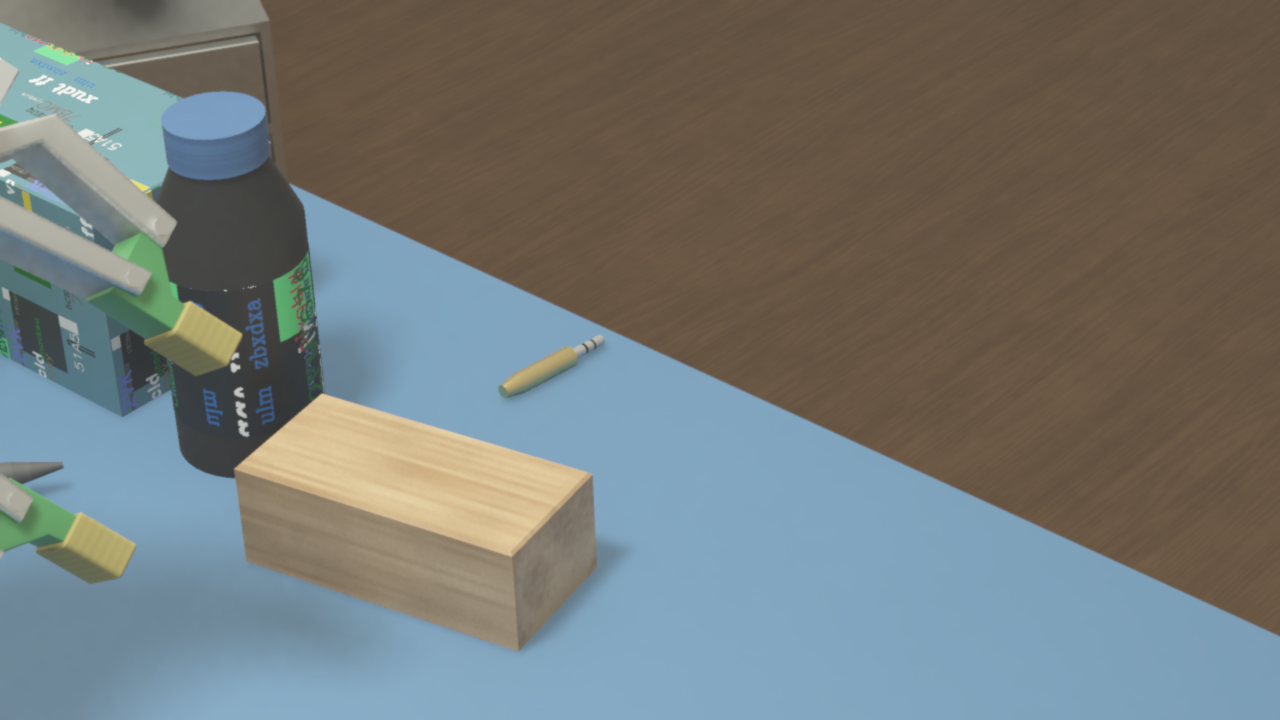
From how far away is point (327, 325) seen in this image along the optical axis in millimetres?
921

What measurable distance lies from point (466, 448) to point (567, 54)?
2428 mm

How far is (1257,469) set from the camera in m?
2.458

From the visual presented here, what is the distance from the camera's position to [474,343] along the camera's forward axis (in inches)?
35.78

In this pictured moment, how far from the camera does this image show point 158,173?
33.92 inches

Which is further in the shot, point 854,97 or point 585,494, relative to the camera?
point 854,97

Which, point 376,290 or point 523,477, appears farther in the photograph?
point 376,290

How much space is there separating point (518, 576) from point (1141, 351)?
1.935 m

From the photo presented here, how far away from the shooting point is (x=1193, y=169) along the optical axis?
292.1 cm

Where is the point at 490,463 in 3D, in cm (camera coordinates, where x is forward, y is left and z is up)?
(79.0, 4.2, -2.9)

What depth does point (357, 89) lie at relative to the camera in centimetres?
313.8

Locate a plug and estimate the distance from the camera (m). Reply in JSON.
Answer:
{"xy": [547, 368], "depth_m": 0.884}

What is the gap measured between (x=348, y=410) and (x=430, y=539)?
66 millimetres

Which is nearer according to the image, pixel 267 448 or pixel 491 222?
pixel 267 448

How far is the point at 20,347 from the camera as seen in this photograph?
900 mm

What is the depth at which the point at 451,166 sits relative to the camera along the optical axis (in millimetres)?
2977

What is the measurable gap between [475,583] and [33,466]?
0.156 metres

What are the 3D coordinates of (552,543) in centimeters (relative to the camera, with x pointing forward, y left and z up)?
(77.3, 2.4, -5.1)
